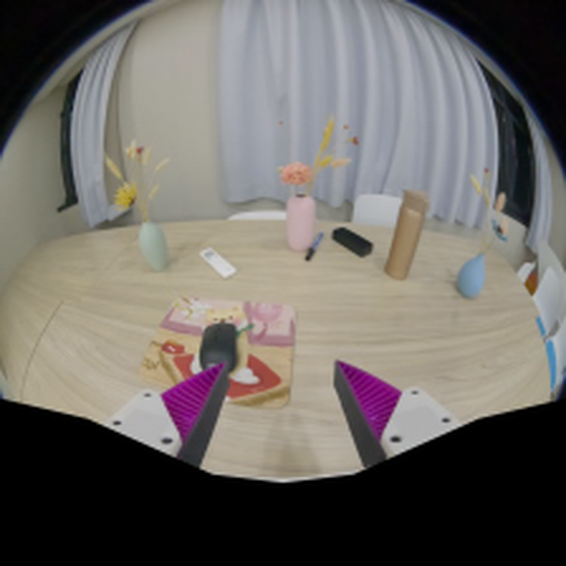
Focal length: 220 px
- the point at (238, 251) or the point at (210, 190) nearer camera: The point at (238, 251)
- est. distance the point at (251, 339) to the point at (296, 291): 0.15 m
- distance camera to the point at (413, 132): 0.76 m
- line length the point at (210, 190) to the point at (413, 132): 1.13 m
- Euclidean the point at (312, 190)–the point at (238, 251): 0.66 m
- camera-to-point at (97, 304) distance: 0.41 m
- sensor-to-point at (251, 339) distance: 0.36 m
